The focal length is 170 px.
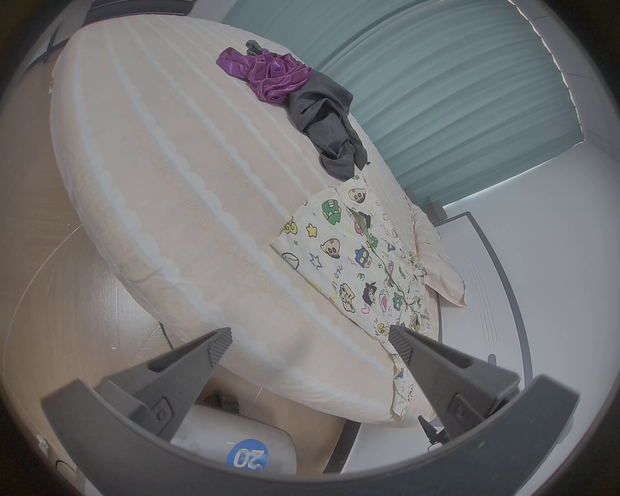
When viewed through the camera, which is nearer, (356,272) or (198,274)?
(198,274)

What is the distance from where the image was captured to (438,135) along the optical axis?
105.6 cm

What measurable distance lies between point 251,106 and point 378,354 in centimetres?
54.1

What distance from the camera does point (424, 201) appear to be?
1.545 meters

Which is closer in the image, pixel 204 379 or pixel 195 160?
pixel 204 379

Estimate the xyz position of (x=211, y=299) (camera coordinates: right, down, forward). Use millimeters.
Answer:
(-88, 46, 134)

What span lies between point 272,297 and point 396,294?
1.179 ft

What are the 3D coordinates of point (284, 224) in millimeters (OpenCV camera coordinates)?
(-34, -32, 219)

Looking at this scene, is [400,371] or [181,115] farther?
[400,371]

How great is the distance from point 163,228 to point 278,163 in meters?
0.197

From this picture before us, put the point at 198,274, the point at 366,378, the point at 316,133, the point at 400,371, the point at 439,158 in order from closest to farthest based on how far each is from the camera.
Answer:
the point at 198,274 → the point at 366,378 → the point at 400,371 → the point at 316,133 → the point at 439,158

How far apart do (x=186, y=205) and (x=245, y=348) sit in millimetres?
150

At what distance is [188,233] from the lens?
133 millimetres

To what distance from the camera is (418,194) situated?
5.003ft

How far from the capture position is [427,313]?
52.7 centimetres

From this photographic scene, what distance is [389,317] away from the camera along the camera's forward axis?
35.3 centimetres

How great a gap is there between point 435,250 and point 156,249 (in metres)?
1.025

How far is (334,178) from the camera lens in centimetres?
37.7

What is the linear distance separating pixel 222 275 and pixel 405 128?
1.723 m

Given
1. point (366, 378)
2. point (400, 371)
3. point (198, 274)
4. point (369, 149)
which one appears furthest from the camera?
point (369, 149)

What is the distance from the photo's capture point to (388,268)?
0.413m

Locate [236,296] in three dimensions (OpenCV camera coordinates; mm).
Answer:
(-70, 47, 149)

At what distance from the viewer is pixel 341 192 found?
0.359 meters
